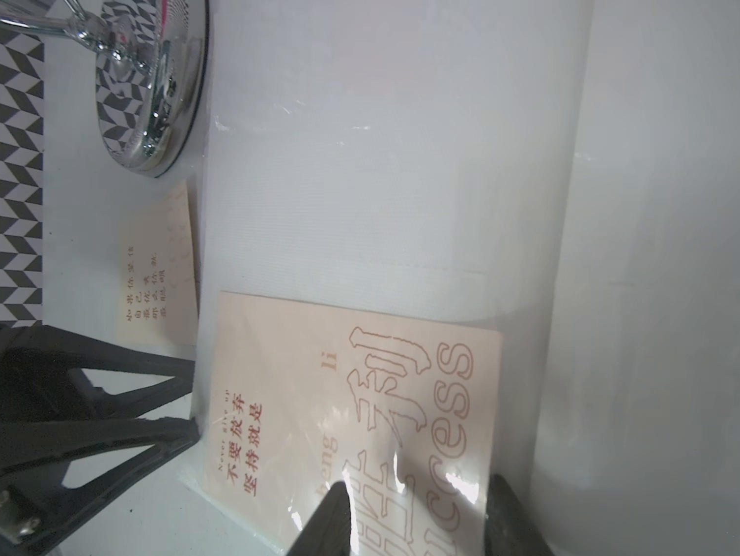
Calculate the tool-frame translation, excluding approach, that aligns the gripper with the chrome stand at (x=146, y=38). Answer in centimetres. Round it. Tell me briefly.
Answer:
Shift 16 centimetres to the left and 14 centimetres up.
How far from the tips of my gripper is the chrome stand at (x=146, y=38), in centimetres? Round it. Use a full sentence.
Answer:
The chrome stand at (x=146, y=38) lies roughly 29 centimetres from the fingertips.
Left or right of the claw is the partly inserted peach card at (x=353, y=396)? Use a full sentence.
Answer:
Measured against the claw, the partly inserted peach card at (x=353, y=396) lies left.
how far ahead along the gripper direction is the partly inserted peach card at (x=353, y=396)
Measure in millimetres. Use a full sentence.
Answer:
The forward offset of the partly inserted peach card at (x=353, y=396) from the gripper's fingertips along the tool axis is 34 millimetres.
